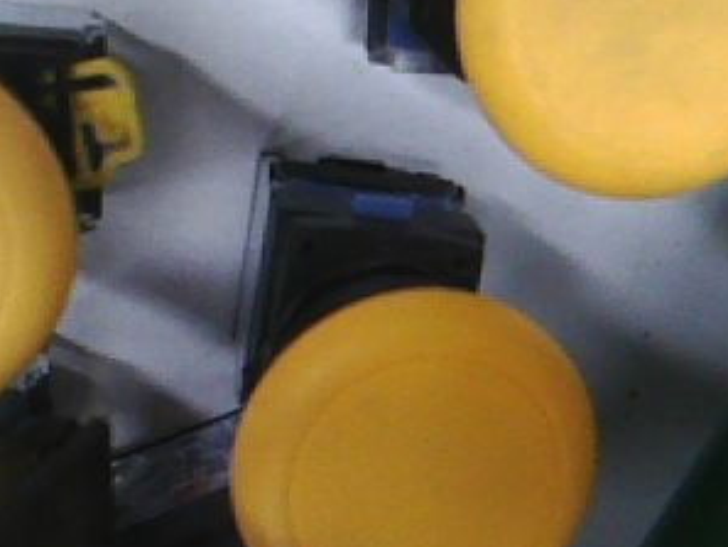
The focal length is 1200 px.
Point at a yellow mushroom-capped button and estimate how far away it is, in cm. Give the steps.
Location: (415, 455)
Endpoints: (234, 462), (594, 462)
Size in pixels = 594 - 234 = 360 px
Real size ≈ 3.8 cm
Distance = focal length * real size / size in pixels = 1200 * 3.8 / 360 = 12.7 cm
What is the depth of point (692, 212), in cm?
20.7
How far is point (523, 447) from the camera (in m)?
0.126
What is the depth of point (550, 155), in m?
0.120
